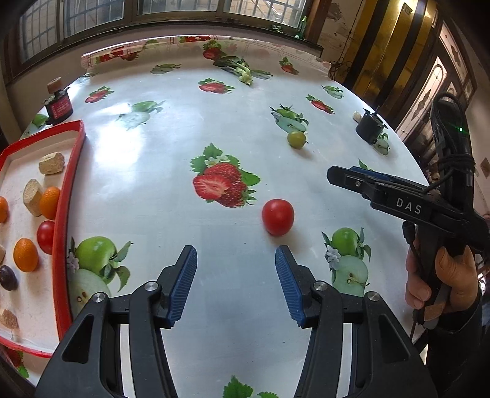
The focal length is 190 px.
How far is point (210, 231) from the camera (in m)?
0.171
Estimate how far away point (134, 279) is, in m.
0.133
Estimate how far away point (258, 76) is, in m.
0.436
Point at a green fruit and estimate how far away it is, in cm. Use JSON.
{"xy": [296, 139], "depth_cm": 25.4}
